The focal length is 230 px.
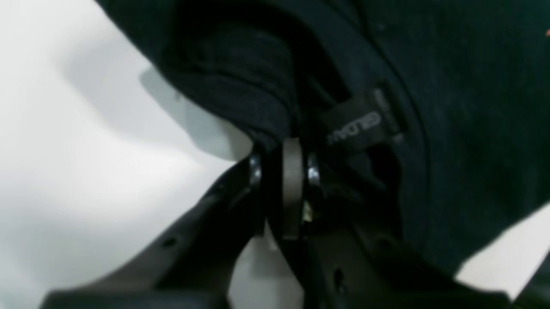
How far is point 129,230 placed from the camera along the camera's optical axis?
5.13 inches

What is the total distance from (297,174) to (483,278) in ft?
0.591

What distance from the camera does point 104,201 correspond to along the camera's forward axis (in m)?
0.128

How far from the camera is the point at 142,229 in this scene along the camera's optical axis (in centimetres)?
13.1

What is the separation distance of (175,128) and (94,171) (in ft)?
0.160

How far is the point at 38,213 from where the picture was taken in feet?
0.411

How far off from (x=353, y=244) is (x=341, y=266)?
0.010m

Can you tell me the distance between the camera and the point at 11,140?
4.63 inches

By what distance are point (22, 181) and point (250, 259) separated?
0.428ft

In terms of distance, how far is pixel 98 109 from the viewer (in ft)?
0.411

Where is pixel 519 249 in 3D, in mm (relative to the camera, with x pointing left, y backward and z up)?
(-178, -169, -69)

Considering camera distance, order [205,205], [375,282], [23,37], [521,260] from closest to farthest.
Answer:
1. [375,282]
2. [205,205]
3. [23,37]
4. [521,260]

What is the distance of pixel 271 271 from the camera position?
14.4 centimetres

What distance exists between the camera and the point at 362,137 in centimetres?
12.5

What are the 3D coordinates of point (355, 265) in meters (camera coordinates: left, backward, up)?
(-0.020, -0.060, -0.028)

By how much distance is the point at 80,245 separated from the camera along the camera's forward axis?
0.129 m

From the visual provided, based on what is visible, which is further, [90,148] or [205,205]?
[90,148]

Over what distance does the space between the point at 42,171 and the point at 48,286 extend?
0.068 m

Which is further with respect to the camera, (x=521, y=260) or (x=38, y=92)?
(x=521, y=260)

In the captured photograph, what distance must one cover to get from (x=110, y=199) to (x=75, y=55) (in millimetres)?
78

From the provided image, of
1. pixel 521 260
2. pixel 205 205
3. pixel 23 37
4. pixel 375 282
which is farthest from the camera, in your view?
pixel 521 260

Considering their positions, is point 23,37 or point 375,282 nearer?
point 375,282

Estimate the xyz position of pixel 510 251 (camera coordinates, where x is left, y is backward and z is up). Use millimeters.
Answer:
(-170, -168, -70)
